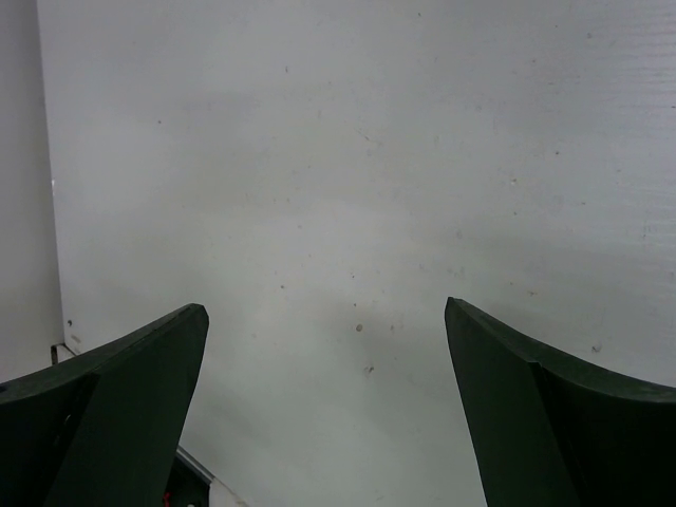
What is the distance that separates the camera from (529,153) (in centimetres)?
18.7

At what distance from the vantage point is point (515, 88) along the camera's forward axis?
18.7 centimetres

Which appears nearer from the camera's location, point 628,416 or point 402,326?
point 628,416

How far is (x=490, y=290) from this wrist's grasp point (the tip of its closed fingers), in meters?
0.10

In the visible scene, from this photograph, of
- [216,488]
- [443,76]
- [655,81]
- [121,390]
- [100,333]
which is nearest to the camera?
[121,390]

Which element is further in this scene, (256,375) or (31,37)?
(31,37)

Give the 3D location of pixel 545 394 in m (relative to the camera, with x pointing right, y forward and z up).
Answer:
(0.039, 0.078, -0.026)

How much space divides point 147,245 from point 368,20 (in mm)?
307

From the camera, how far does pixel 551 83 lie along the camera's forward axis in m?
0.18

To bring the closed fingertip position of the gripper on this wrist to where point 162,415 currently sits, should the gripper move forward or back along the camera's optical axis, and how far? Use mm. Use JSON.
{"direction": "back", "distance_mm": 37}

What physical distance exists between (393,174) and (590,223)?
0.10 metres

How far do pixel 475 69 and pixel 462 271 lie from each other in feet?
0.32

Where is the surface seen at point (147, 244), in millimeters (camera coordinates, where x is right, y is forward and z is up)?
(-194, 419, 12)

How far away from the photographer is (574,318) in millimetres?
185

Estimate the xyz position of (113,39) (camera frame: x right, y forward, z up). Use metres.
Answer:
(-0.222, 0.404, 0.213)

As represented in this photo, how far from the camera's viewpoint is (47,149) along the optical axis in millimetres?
590

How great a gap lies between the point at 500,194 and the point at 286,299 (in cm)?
16.5

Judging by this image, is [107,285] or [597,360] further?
[107,285]

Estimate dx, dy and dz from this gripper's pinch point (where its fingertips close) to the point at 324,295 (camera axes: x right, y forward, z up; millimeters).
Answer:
(-5, 128, -6)

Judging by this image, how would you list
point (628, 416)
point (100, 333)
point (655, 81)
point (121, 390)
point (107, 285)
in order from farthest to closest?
point (100, 333), point (107, 285), point (655, 81), point (121, 390), point (628, 416)

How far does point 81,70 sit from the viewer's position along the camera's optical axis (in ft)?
1.51

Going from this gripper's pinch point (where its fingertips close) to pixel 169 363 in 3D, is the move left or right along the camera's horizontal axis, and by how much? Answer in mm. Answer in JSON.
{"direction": "left", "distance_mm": 43}

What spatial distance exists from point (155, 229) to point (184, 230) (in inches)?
1.98

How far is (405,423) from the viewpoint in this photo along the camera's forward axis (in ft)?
0.82

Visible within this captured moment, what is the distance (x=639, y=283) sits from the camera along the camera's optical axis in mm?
168

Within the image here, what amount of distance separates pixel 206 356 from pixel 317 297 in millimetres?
158

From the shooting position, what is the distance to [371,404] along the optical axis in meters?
0.27
